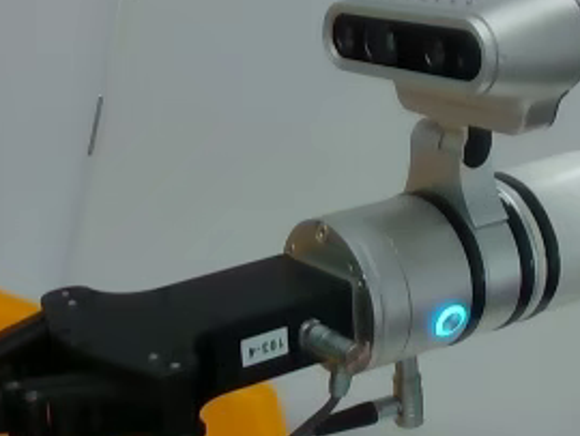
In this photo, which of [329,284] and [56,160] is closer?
[329,284]

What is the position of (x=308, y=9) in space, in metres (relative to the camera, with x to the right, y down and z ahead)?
(0.013, -0.146, 0.921)

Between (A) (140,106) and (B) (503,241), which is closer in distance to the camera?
(B) (503,241)

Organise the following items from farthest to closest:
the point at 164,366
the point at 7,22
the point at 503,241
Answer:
1. the point at 7,22
2. the point at 503,241
3. the point at 164,366

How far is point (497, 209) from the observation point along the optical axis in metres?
0.485

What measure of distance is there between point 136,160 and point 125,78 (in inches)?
2.37

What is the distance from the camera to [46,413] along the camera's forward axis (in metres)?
0.393

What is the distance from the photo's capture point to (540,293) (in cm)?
49.7

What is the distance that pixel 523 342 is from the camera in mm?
920

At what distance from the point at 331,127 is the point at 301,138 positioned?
0.075 ft

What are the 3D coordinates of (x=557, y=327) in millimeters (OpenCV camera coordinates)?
(184, 76, 914)

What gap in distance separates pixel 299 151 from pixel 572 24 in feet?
1.652

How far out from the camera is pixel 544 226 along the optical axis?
0.495 m

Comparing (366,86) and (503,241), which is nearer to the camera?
(503,241)

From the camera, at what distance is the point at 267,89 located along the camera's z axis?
0.933 metres

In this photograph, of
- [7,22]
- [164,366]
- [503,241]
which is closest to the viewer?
[164,366]

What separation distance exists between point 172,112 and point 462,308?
1.664ft

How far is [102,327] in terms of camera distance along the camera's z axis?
412mm

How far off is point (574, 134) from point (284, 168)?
20.1 cm

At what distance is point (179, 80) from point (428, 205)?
491 millimetres

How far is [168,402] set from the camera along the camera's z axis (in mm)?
400

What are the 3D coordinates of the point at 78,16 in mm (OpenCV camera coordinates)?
(-144, -138, 887)

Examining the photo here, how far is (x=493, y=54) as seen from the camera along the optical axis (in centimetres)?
41.9
